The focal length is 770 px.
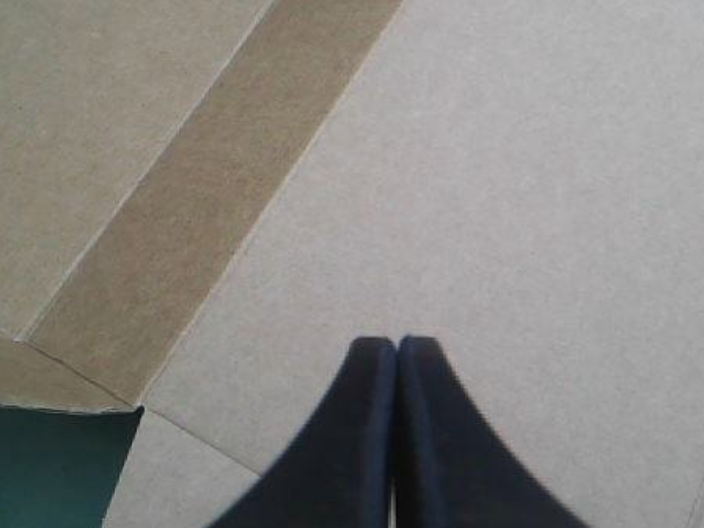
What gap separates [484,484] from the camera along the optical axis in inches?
3.19

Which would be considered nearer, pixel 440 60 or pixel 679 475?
pixel 679 475

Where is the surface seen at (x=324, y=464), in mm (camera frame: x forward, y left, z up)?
(85, 3, -21)

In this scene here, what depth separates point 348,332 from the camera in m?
0.31

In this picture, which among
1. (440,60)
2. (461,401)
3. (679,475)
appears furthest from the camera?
(440,60)

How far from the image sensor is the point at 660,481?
0.890ft

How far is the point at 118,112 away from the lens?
1.267 ft

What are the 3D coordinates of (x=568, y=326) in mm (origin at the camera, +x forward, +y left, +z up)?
(300, -83, -24)

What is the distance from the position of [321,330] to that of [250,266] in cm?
4.4

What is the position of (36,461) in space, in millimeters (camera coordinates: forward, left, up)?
(320, 122, -76)

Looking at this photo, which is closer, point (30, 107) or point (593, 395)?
point (593, 395)

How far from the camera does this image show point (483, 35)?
36.7cm

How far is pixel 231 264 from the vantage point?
0.33 m

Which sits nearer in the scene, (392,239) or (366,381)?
(366,381)

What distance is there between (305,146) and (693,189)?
6.62 inches

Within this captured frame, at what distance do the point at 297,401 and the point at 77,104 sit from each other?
0.20 meters

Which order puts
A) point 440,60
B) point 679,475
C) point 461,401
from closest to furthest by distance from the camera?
point 461,401 < point 679,475 < point 440,60

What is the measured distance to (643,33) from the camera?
0.35 m

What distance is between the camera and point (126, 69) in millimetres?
398

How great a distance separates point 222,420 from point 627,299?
16.3 centimetres

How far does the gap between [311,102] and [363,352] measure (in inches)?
10.50

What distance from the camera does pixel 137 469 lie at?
11.95 inches

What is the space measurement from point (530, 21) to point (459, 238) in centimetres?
12.2
